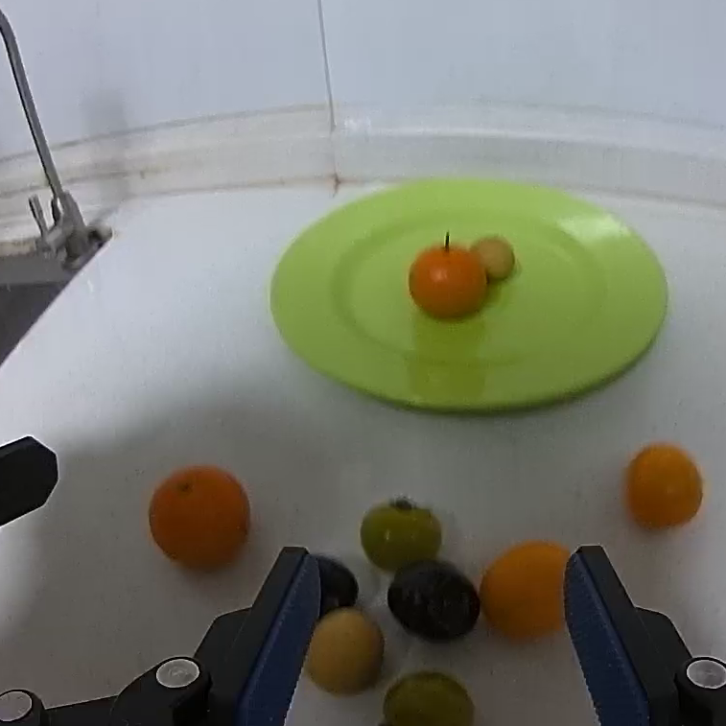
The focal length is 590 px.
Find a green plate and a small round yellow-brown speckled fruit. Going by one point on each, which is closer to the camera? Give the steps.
Green plate: at (584, 301), depth ≈ 31.7 cm
Small round yellow-brown speckled fruit: at (344, 656), depth ≈ 17.1 cm
Compare the depths: 17.1 < 31.7
Closer to the camera: small round yellow-brown speckled fruit
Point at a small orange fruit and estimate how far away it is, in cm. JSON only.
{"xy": [200, 513], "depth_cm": 20.1}
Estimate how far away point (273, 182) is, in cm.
45.8
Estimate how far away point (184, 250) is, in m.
0.394
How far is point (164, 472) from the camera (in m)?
0.252
